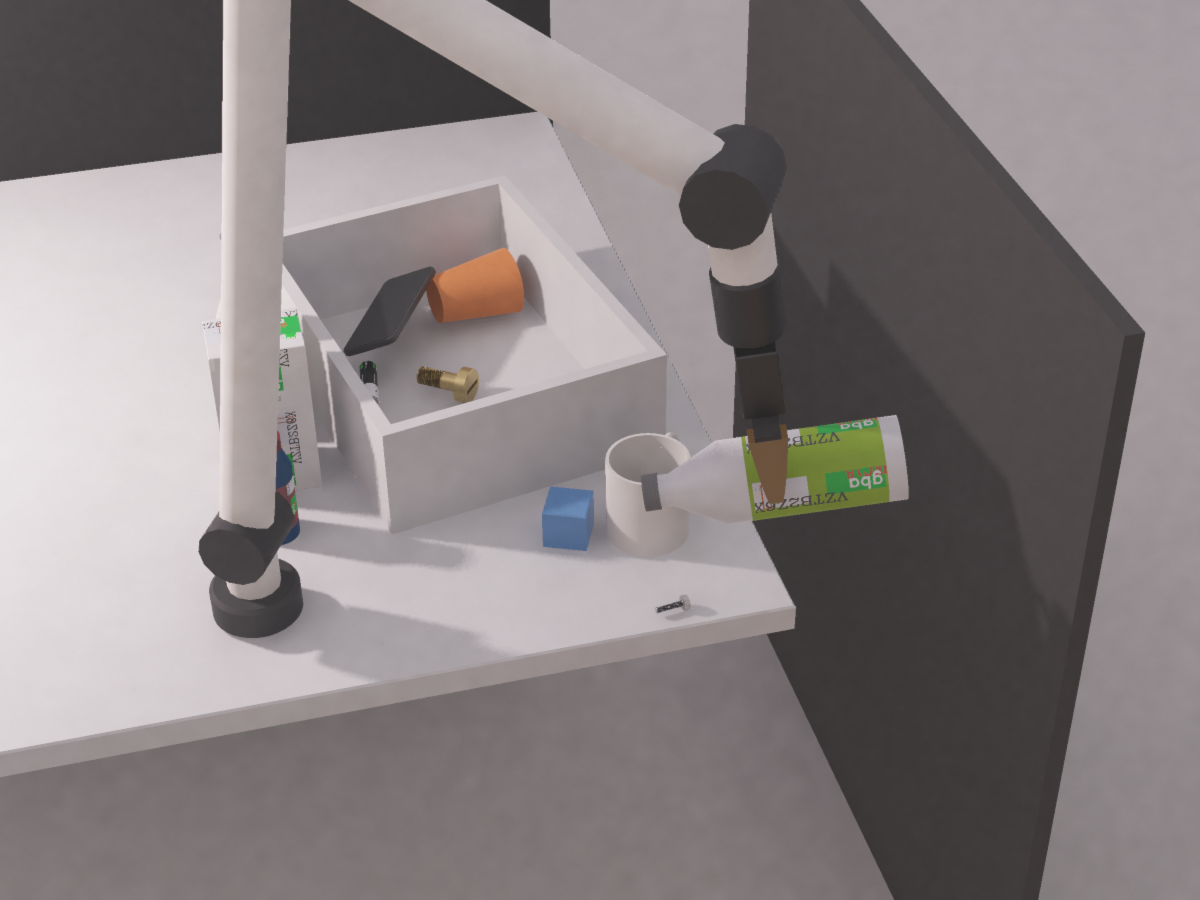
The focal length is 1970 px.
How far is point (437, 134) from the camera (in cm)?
256.8
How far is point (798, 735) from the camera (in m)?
2.880
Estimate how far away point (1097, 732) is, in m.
2.878
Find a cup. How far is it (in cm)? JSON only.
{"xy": [477, 289], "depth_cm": 216.6}
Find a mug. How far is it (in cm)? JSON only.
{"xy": [627, 495], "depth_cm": 185.3}
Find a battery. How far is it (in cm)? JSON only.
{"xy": [370, 378], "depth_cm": 209.6}
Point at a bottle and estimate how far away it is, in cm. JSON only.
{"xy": [811, 477], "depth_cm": 154.7}
